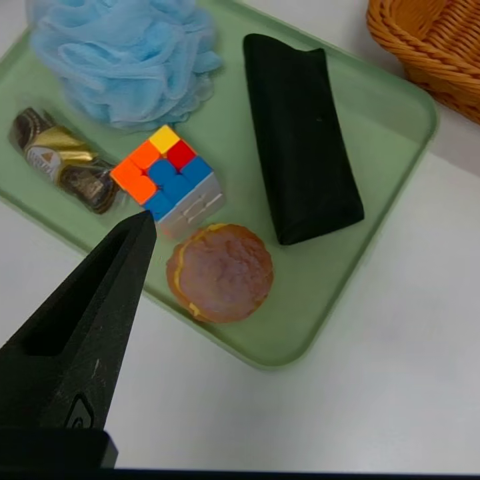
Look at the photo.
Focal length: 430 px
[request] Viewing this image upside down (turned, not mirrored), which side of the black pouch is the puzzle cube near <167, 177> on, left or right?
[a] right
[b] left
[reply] [a] right
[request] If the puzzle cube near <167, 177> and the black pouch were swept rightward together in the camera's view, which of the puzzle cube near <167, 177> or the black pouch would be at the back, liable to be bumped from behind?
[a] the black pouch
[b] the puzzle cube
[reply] [b] the puzzle cube
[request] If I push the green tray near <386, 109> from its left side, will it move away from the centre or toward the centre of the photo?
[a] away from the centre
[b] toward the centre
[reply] [a] away from the centre
